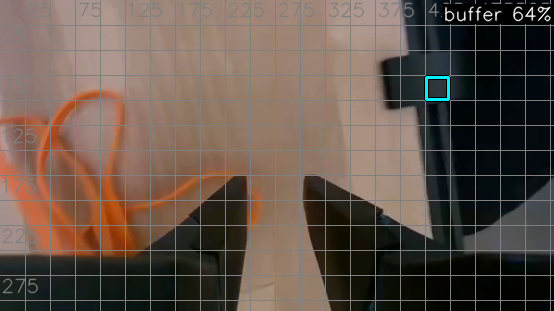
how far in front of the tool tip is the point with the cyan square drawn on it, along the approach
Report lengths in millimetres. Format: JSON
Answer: {"value_mm": 57}
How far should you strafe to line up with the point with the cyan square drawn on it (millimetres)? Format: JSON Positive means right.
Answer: {"right_mm": 84}
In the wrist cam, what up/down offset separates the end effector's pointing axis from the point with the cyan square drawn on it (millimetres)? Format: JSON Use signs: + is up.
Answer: {"up_mm": 26}
